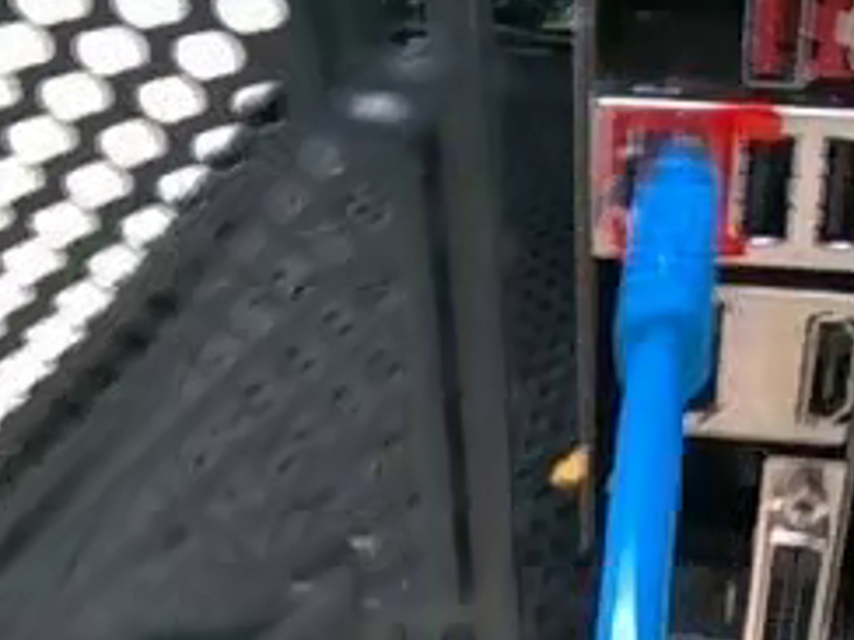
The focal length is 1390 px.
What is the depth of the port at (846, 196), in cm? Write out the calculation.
Actual size ≈ 1.3 cm
Endpoints: (842, 247), (852, 139)
Size in pixels = √((852 - 842)² + (247 - 139)²) = 108 px
Depth = focal length · actual size / size in pixels = 1390 · 1.3 / 108 = 16.7 cm
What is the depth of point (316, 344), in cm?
17.6
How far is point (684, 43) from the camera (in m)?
0.150
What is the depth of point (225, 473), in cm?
19.0
